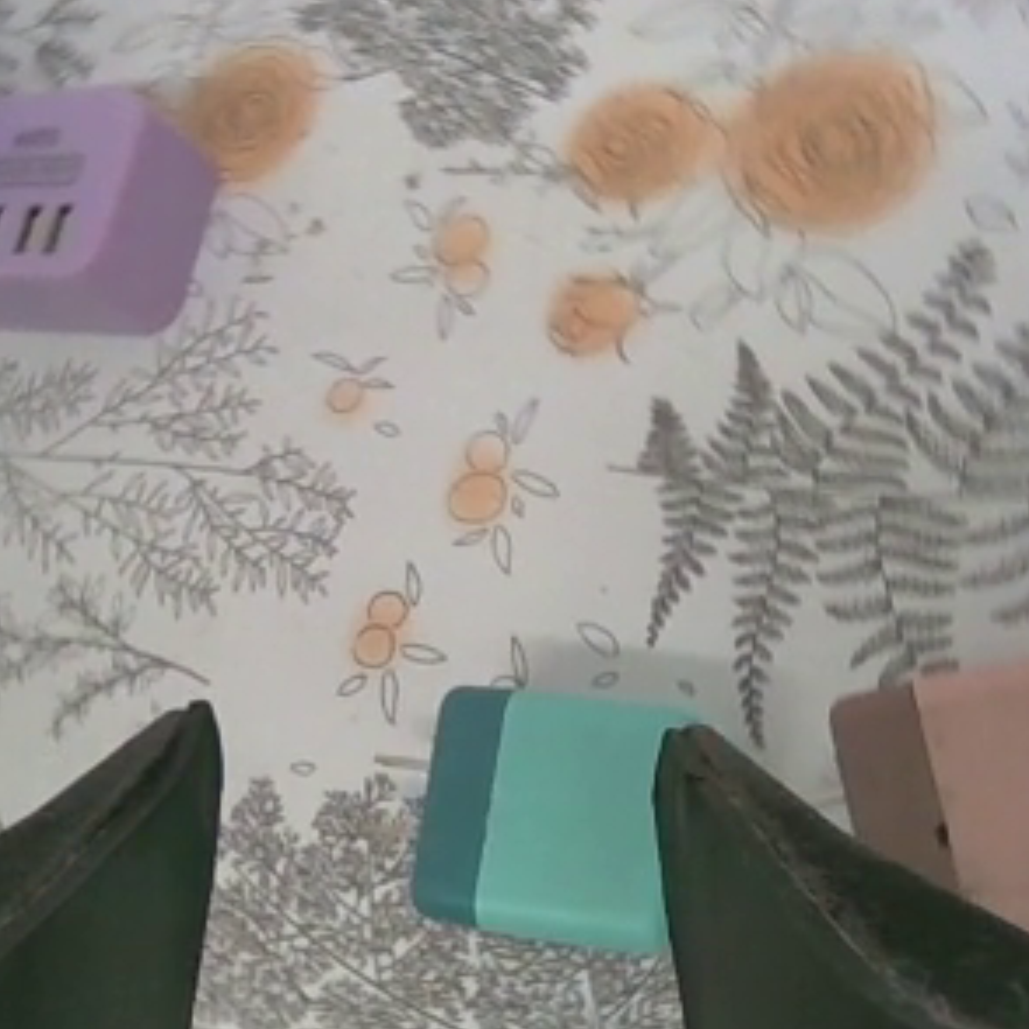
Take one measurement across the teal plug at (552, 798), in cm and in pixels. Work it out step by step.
Actual size ≈ 4.0 cm
Edges: (536, 938), (565, 698)
Size in pixels = √((565 - 536)² + (938 - 698)²) = 242 px
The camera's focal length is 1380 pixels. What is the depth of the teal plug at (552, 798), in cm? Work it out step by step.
Depth = focal length × actual size / size in pixels = 1380 × 4.0 / 242 = 22.8 cm
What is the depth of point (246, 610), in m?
0.299
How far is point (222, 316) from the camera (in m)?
0.326
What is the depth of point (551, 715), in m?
0.233
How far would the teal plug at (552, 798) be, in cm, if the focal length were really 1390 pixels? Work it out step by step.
Depth = focal length × actual size / size in pixels = 1390 × 4.0 / 242 = 23.0 cm
